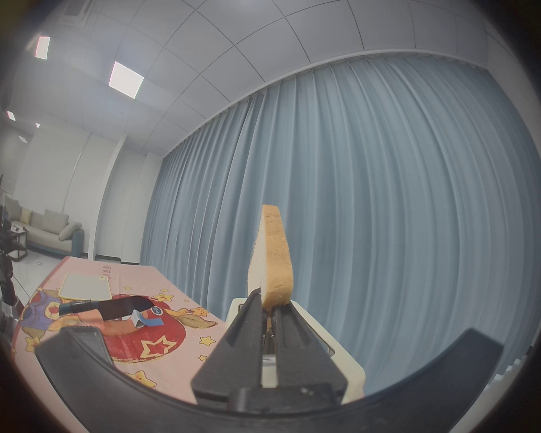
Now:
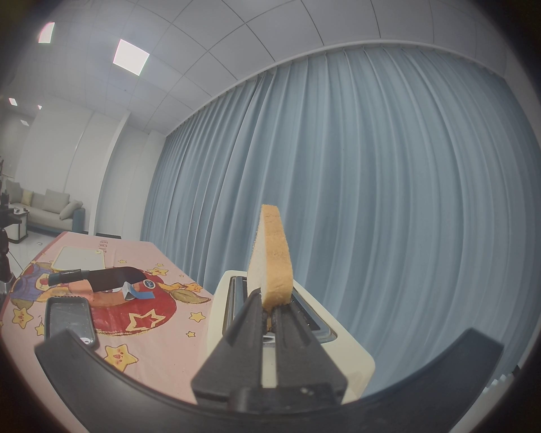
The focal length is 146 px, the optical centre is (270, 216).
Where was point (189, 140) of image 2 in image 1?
[186, 161]
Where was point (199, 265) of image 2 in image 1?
[201, 287]
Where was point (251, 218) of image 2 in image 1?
[251, 237]
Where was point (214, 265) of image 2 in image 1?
[217, 287]
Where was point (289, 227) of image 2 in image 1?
[289, 245]
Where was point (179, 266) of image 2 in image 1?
[182, 288]
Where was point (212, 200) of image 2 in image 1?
[211, 221]
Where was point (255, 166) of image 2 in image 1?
[252, 187]
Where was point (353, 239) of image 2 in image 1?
[352, 252]
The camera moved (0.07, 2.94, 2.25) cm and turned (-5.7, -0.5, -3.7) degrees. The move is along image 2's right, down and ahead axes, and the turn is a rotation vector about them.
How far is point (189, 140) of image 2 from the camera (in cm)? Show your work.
Match in image 1: (186, 161)
Lens distortion: too large to triangulate
Estimated depth ≈ 192.8 cm
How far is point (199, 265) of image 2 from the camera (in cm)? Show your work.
Match in image 1: (201, 287)
Lens distortion: too large to triangulate
Estimated depth ≈ 118.2 cm
